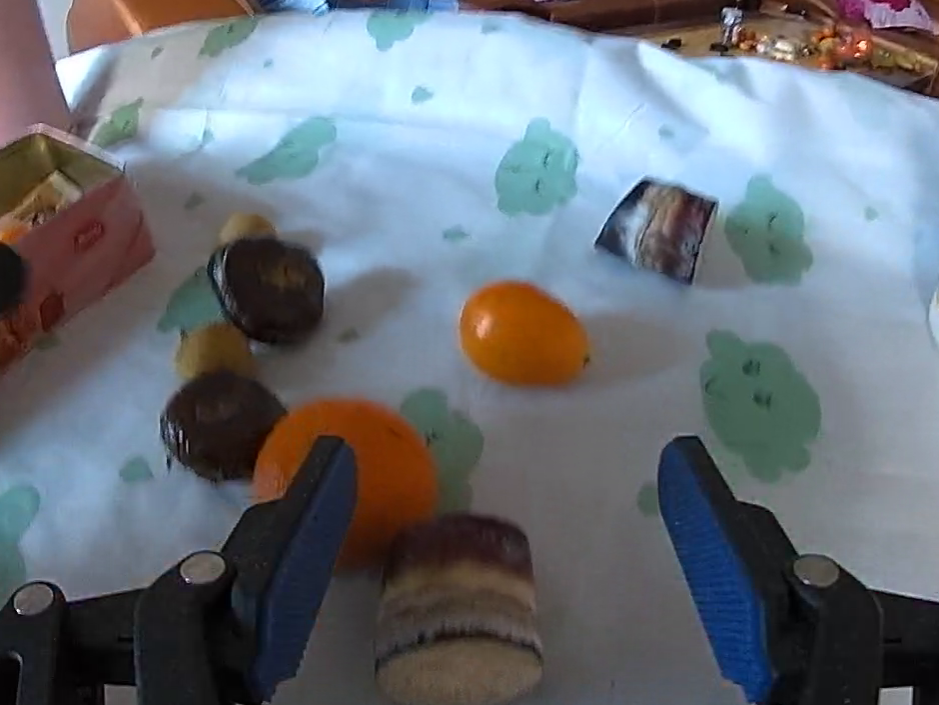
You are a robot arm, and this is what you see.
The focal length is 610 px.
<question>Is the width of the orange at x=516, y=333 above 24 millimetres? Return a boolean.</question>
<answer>true</answer>
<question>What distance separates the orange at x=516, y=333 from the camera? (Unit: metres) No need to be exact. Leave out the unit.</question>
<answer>0.19</answer>
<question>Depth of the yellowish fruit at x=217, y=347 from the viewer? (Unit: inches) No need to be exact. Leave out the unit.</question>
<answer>7</answer>
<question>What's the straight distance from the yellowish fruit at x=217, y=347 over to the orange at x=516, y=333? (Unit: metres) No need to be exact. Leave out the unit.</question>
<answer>0.10</answer>
